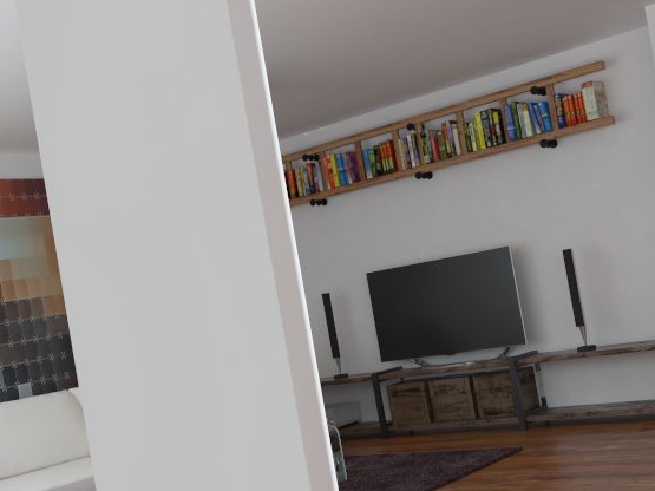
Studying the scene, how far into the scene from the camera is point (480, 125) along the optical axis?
755 centimetres

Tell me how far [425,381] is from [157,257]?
5.25m

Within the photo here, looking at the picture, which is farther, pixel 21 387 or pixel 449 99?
pixel 449 99

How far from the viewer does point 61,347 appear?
7312mm

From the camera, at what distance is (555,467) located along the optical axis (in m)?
5.70

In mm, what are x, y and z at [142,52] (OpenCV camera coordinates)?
(-485, -504, 2736)

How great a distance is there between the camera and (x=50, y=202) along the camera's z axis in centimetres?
300

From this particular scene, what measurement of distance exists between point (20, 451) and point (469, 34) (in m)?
3.58

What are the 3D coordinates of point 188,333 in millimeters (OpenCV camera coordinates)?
(-362, 228, 2696)

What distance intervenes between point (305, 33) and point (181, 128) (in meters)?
3.04

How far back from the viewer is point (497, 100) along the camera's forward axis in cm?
765

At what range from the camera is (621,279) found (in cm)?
718

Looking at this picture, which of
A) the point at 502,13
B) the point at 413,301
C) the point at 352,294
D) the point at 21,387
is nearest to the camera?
the point at 502,13

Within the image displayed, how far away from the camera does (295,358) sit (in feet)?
8.29

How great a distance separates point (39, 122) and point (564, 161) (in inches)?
198

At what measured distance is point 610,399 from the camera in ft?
23.8

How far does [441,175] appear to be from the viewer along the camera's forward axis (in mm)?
7946

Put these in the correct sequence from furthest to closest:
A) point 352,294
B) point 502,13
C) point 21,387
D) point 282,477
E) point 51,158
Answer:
point 352,294, point 21,387, point 502,13, point 51,158, point 282,477

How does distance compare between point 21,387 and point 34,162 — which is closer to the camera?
point 21,387

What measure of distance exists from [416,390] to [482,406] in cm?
52

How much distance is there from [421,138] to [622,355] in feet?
6.90

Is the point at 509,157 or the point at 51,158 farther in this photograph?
the point at 509,157

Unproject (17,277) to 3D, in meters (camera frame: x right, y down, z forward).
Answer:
(-2.15, 0.22, 7.11)
